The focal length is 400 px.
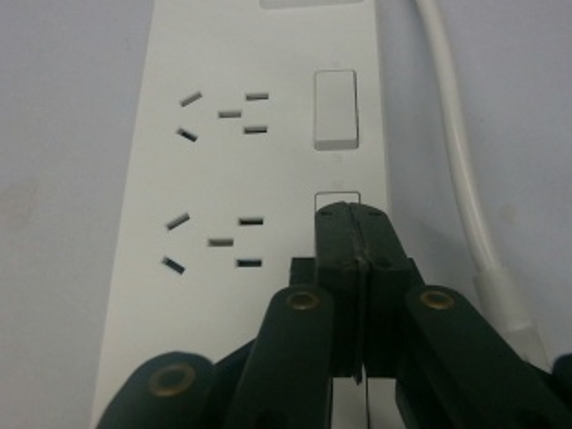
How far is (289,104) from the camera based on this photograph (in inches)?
5.20

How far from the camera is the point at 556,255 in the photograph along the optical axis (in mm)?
127

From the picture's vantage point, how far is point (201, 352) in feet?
0.365

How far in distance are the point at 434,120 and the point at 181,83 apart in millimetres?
94

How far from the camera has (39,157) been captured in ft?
0.562

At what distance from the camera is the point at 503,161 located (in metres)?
0.140

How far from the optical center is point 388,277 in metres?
0.073

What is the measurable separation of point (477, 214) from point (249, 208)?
0.223ft

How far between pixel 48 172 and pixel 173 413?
14.9cm

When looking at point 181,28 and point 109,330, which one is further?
point 181,28

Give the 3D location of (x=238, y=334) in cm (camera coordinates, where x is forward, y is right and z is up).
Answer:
(10.7, -1.3, -3.2)

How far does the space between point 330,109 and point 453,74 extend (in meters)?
0.045

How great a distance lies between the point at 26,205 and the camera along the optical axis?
166mm

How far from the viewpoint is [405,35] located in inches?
6.34

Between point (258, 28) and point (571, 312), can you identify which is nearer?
point (571, 312)

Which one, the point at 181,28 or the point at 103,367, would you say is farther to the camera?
the point at 181,28

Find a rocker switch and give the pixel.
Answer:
(337, 199)

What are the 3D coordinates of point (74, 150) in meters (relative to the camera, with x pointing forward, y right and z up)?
(0.170, -0.087, 0.027)
